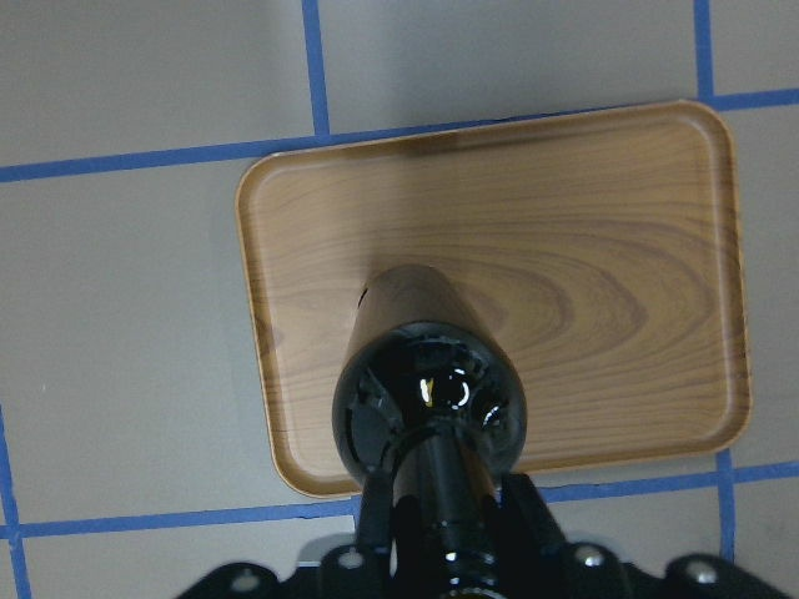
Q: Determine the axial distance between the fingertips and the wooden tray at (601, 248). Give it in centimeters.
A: 21.4 cm.
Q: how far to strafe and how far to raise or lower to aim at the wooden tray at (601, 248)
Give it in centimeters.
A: Right 11.3 cm and up 6.9 cm.
